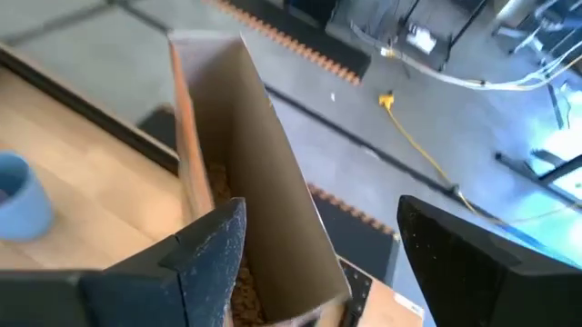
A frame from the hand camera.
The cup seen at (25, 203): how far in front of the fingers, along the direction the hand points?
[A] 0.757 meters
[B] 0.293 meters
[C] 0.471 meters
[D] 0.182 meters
[D] 0.182 meters
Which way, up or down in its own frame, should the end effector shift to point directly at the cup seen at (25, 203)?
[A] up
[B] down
[B] down
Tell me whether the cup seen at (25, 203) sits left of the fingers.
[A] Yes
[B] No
[A] Yes
